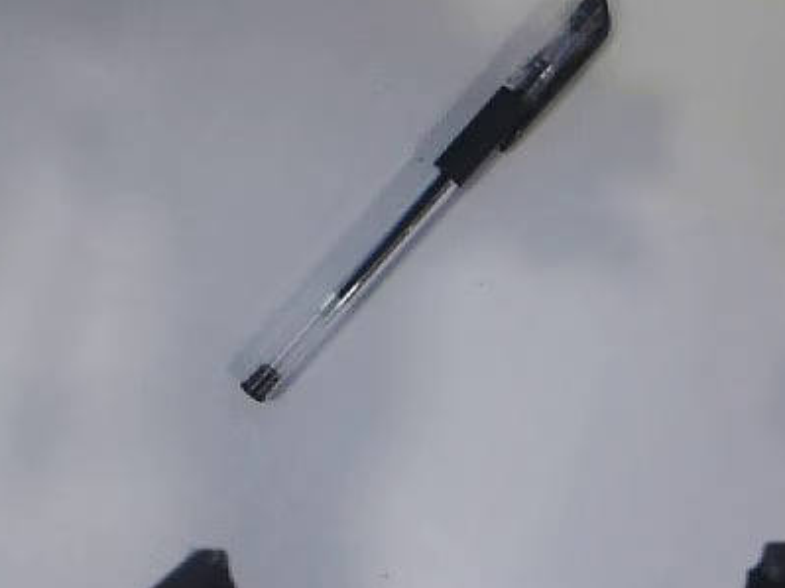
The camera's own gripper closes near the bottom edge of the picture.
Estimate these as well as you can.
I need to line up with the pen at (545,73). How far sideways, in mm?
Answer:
19 mm right
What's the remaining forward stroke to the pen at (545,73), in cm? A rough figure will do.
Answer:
18 cm
